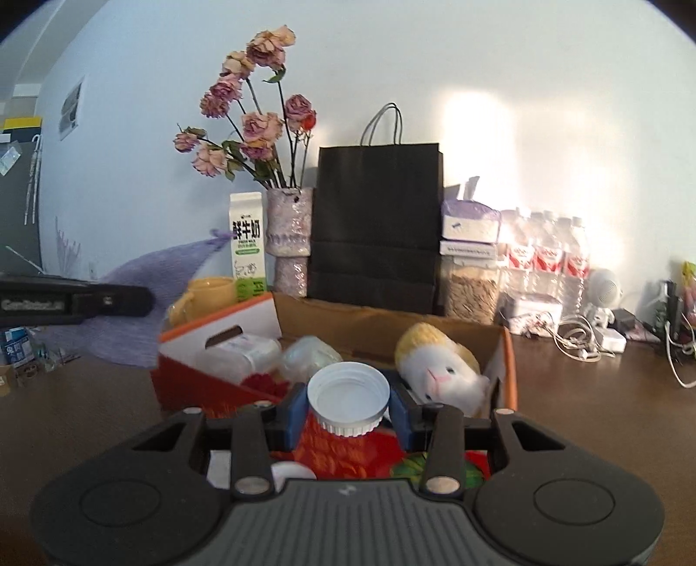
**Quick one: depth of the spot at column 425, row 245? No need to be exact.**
Around 559 mm

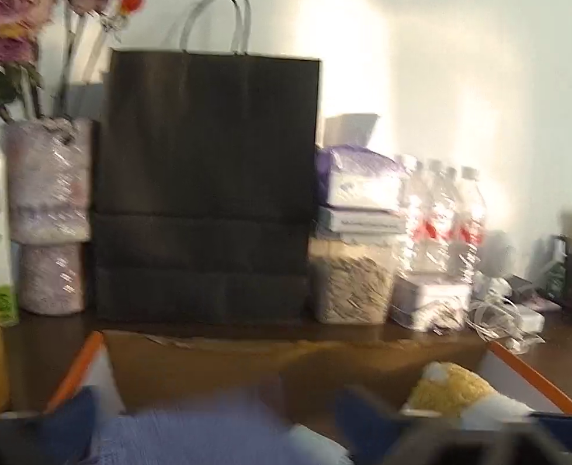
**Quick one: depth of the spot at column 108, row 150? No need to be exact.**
Around 461 mm

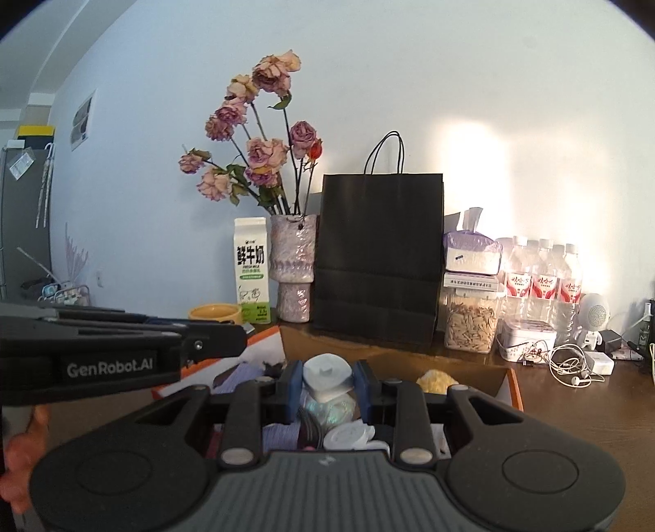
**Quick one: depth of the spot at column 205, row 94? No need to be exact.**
Around 805 mm

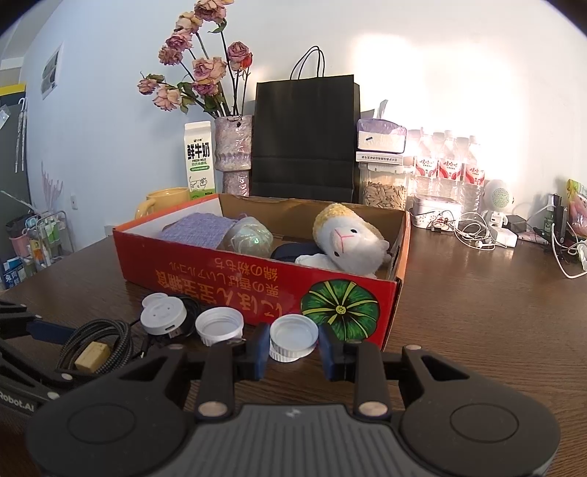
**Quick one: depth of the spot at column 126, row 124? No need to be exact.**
Around 869 mm

